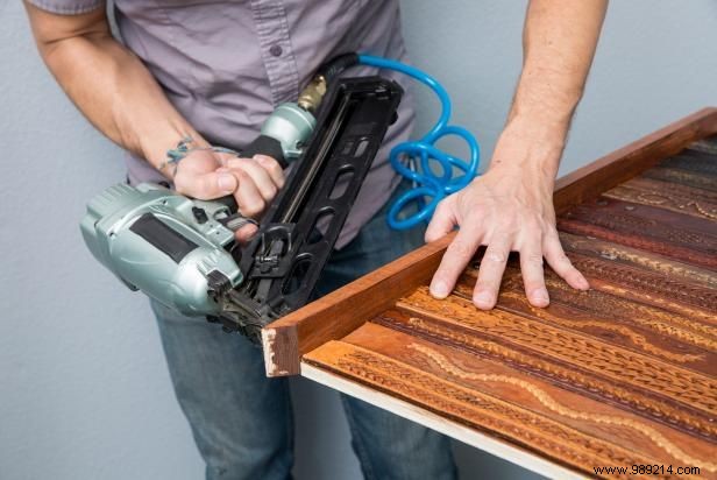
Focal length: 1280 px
Q: the depth at the blue coiled air hose in m? Tell me briefly.
A: The camera is 1.52 meters from the blue coiled air hose.
Q: How wide is the blue coiled air hose where the fingers would close on it in m? Tell me briefly.
A: It's about 0.11 meters across.
Q: Please estimate the real-world length of the nail gun, taking its longest visible dimension. Measure in m. Tell me briefly.
A: I'd put the nail gun at 0.33 meters.
